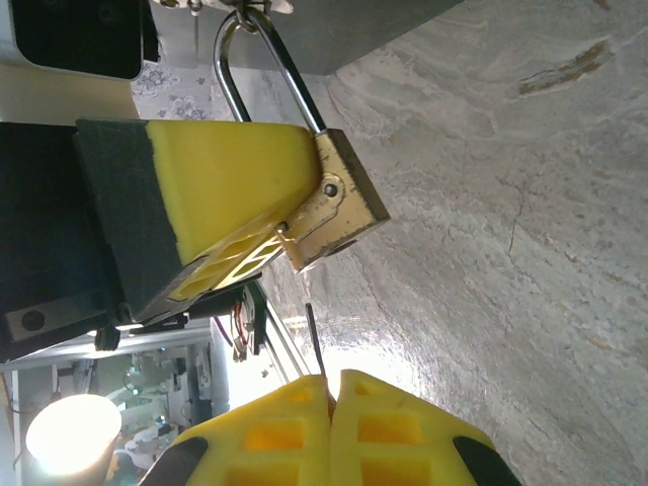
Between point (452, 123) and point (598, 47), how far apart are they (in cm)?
4.9

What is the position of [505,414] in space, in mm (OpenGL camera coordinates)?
(55, -52, -119)

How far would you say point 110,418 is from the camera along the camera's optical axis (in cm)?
64.5

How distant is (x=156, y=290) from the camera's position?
10.1 cm

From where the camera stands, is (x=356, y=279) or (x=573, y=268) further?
(x=356, y=279)

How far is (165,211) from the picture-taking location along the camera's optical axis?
9.2cm

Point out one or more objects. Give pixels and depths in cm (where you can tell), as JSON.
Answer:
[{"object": "brass padlock", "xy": [334, 218], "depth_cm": 9.5}, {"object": "thin dark blade", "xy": [317, 349]}]

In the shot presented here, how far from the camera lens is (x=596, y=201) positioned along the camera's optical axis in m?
0.091

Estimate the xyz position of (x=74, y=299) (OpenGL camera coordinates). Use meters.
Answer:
(-0.078, -0.017, -0.122)

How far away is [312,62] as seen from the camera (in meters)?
0.205

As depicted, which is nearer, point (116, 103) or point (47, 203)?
point (47, 203)

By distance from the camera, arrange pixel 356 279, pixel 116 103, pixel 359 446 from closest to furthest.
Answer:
pixel 359 446
pixel 116 103
pixel 356 279

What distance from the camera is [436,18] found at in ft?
0.453

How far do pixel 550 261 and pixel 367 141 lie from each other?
0.355ft

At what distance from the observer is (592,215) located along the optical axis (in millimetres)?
92

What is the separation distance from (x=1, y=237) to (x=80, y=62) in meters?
0.064

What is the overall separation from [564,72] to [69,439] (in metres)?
0.759

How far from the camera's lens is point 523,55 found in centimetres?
10.7
